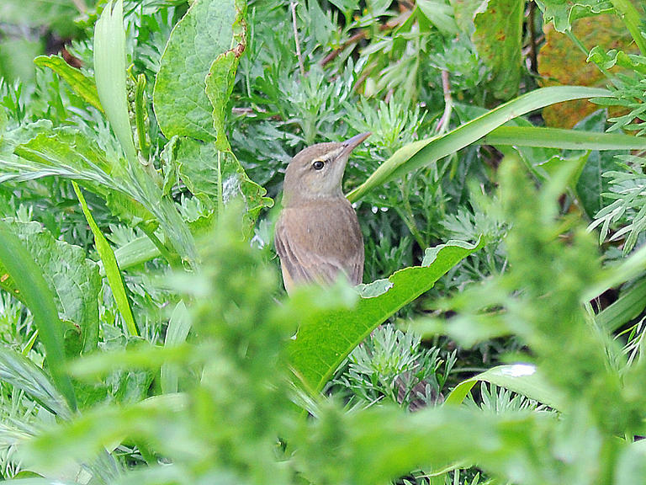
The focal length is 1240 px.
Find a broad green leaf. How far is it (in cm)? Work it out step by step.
Location: (468, 134)
Endpoints: (347, 197), (607, 91)
Size in the image = sqrt((607 - 347)^2 + (197 - 91)^2) = 281 px
True size: about 13.5 cm
Depth = focal length * true size / size in the image = 1240 * 13.5 / 281 = 59.6 cm
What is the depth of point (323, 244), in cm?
80.0
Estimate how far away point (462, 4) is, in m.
0.69
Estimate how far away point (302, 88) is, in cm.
67.2
